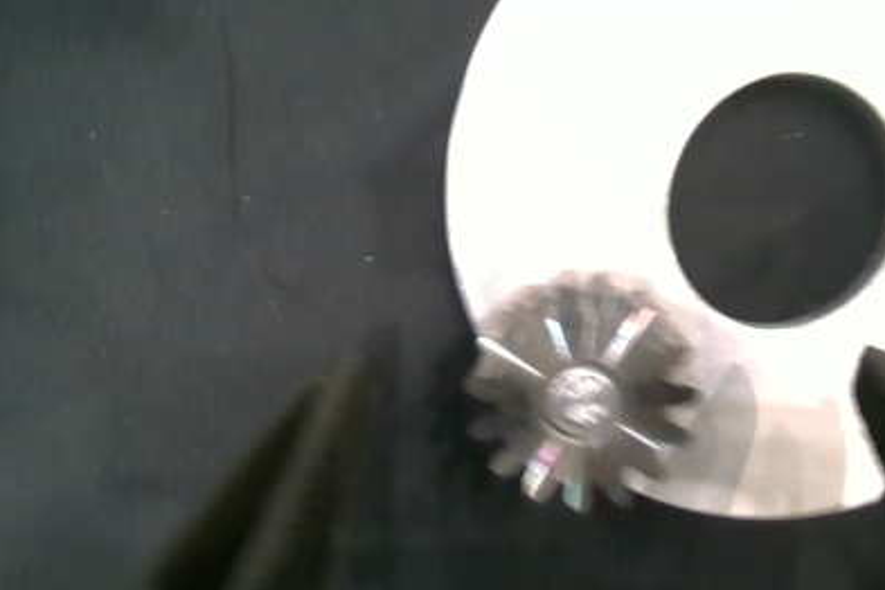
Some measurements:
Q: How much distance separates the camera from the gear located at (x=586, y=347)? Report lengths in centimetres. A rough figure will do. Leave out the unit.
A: 13
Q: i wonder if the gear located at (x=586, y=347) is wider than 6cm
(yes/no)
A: No
